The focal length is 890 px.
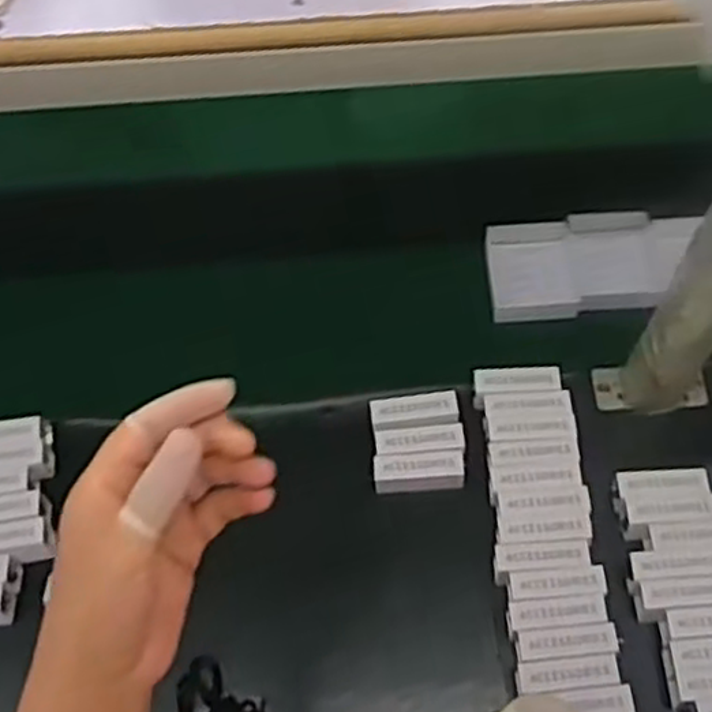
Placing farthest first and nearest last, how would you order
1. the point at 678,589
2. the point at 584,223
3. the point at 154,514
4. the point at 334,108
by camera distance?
the point at 334,108, the point at 584,223, the point at 678,589, the point at 154,514

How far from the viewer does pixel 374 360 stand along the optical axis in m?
1.023

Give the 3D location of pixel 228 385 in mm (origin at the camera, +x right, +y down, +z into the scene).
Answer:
(-58, 12, 414)

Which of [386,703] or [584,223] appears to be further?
[584,223]

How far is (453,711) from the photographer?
69.2 centimetres

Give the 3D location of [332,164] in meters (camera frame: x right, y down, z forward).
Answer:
(-0.026, -0.214, 0.974)

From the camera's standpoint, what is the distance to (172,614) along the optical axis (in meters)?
0.421

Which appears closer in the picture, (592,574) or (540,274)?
(592,574)

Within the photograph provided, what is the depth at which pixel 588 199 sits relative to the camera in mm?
944

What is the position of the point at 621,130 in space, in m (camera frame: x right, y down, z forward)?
(0.281, -0.239, 0.907)

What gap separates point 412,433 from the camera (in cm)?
77.3

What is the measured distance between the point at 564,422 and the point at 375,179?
374 mm

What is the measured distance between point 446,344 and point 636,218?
0.869 feet

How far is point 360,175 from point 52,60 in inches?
22.98

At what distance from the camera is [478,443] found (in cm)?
77.7

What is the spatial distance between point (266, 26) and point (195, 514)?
0.239m

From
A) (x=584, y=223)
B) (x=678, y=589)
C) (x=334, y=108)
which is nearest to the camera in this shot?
(x=678, y=589)

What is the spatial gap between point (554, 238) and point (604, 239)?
0.051 meters

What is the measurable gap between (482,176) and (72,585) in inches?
27.42

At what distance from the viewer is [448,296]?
3.314 ft

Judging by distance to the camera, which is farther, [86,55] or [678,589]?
[678,589]

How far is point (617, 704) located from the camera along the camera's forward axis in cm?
67.1

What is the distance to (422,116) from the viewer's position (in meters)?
0.956
